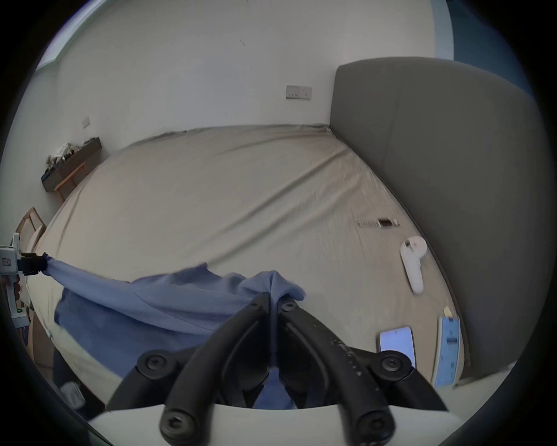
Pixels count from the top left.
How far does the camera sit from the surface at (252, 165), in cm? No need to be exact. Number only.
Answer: 58
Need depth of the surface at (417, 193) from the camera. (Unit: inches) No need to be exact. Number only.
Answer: 14
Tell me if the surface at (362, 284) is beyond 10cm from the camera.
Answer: yes
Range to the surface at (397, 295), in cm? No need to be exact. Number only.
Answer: 25
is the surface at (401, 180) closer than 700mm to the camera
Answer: yes
